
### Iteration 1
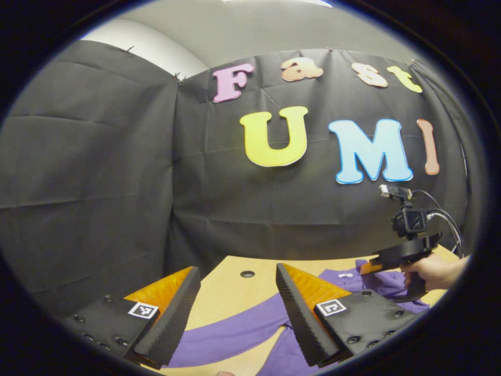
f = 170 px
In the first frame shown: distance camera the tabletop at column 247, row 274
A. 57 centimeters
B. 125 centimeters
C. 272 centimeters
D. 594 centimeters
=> A. 57 centimeters
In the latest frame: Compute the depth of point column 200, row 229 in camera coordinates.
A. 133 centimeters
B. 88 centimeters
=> B. 88 centimeters

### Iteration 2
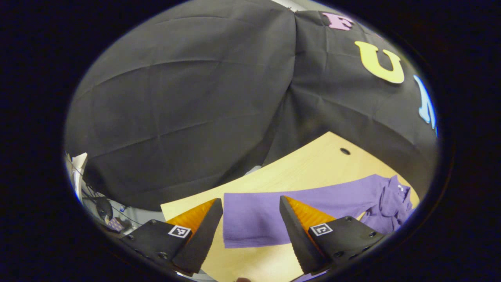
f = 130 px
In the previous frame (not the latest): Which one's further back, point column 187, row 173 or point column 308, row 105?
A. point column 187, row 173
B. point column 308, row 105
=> A. point column 187, row 173
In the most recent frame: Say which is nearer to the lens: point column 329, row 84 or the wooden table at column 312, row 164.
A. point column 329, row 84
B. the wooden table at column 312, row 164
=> B. the wooden table at column 312, row 164
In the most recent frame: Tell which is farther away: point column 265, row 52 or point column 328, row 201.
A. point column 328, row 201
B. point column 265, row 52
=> B. point column 265, row 52
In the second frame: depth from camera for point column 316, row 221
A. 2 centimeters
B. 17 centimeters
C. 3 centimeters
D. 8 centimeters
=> D. 8 centimeters
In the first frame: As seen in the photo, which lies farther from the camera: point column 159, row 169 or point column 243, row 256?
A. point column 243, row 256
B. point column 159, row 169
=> B. point column 159, row 169
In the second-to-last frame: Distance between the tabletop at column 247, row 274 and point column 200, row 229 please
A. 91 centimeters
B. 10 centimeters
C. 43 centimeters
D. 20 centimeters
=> C. 43 centimeters
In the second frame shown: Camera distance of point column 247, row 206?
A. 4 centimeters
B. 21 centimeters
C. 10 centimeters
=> B. 21 centimeters
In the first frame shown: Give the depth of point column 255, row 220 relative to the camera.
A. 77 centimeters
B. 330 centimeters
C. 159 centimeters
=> A. 77 centimeters
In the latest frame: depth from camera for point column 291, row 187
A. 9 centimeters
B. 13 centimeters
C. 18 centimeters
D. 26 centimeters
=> D. 26 centimeters
